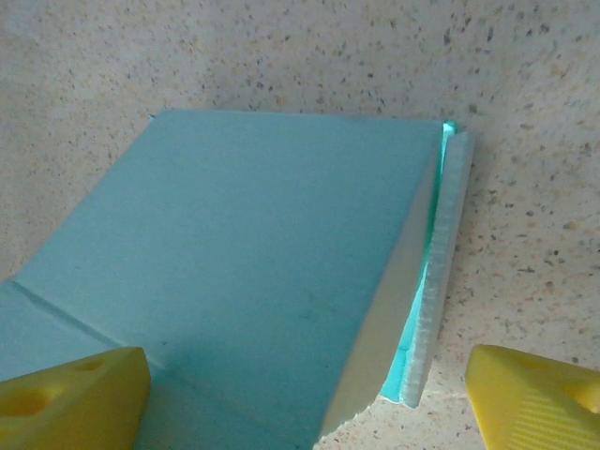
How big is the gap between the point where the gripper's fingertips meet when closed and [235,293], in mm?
32

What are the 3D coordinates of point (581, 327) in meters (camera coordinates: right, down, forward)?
(0.106, 0.038, 0.138)

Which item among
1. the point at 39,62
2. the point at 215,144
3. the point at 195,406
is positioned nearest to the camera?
the point at 195,406

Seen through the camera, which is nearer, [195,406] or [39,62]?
[195,406]

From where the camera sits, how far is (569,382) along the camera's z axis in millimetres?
71

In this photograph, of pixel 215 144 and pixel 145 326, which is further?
pixel 215 144

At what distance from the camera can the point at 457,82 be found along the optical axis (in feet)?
0.493

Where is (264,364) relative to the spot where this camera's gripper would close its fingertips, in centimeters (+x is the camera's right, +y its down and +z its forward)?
(-1.1, 0.1, 0.3)

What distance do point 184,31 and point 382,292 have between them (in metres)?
0.212

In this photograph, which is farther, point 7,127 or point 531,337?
point 7,127

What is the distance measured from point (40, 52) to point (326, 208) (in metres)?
0.350

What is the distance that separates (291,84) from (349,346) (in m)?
0.146

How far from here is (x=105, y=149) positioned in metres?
0.289

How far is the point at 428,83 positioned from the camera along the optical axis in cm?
15.6

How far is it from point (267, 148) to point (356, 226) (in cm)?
5.5

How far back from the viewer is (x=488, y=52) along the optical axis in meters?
0.143

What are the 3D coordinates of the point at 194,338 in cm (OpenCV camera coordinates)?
(-3.1, 3.2, 10.6)

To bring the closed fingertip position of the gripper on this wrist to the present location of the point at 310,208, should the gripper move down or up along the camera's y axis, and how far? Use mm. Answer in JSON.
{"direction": "up", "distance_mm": 41}

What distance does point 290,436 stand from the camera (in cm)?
8.3

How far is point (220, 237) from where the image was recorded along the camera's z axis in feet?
0.417

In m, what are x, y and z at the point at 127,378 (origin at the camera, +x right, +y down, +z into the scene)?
(-0.040, 0.035, 0.084)

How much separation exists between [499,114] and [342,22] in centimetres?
8.4

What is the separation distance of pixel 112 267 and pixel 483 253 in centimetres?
14.7

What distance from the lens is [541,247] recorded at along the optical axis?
0.142 metres

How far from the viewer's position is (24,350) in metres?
0.124

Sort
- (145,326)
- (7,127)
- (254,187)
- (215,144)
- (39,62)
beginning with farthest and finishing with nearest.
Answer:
(7,127) > (39,62) > (215,144) > (254,187) > (145,326)

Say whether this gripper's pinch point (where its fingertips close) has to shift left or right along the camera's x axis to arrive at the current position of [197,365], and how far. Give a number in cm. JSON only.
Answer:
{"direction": "left", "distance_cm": 3.0}
